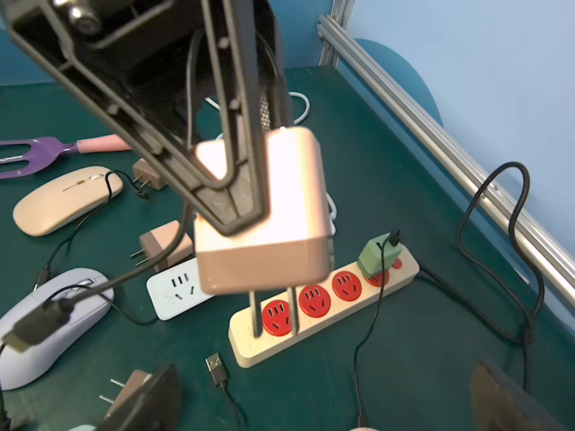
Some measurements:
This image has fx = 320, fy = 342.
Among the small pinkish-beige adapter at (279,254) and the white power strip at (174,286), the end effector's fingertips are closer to the small pinkish-beige adapter.
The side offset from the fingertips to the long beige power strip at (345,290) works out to 2.5 centimeters to the right.
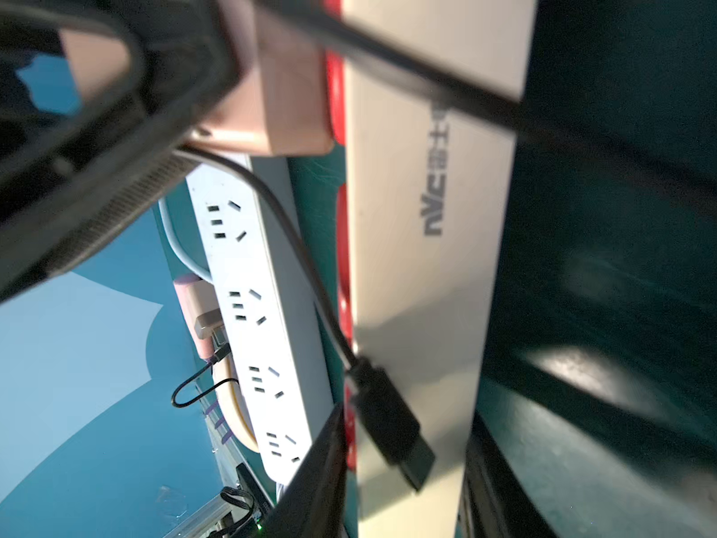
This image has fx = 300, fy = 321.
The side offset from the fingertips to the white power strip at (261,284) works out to 7.1 centimeters to the left.
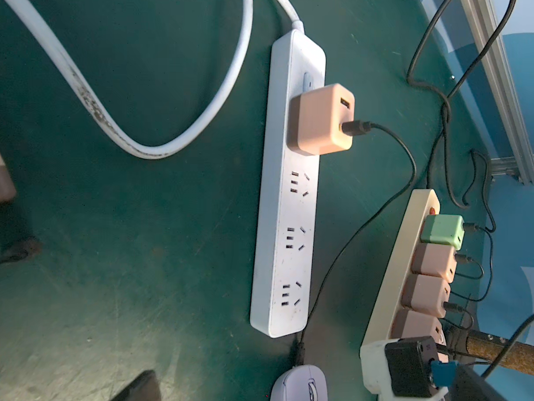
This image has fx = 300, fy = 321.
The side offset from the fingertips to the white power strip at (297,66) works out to 0.6 centimeters to the left.
